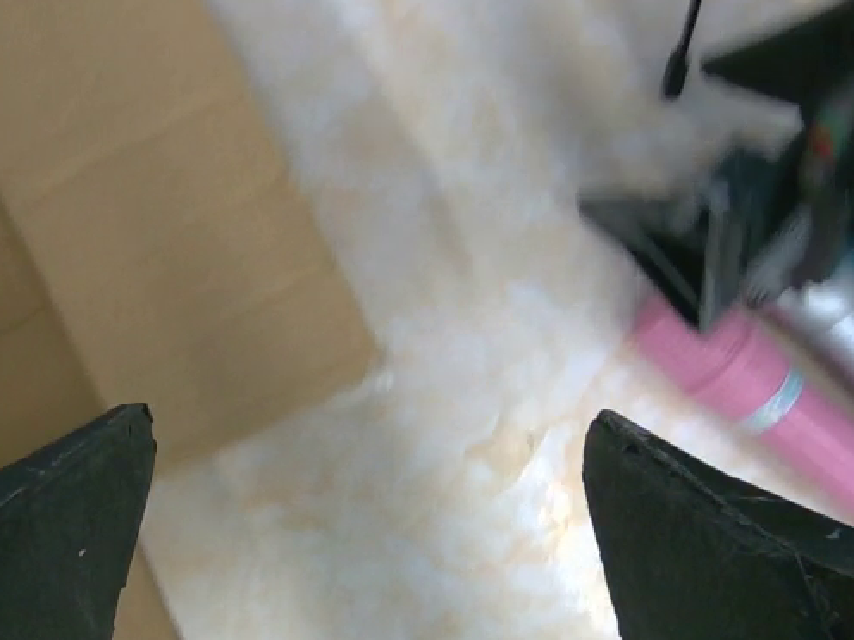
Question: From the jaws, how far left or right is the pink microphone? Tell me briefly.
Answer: About 15.9 cm right, I think.

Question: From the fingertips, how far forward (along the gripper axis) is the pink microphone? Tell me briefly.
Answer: 11.6 cm ahead.

